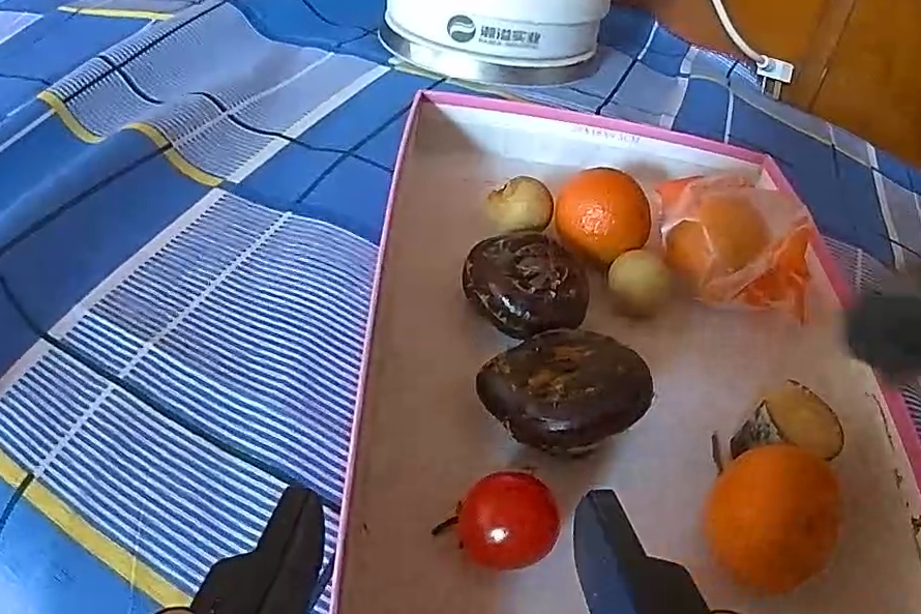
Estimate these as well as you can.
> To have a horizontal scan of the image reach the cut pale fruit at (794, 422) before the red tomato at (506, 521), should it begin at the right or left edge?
right
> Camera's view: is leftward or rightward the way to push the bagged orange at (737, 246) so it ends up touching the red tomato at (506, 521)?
leftward
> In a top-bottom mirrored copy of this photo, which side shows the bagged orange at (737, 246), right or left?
right
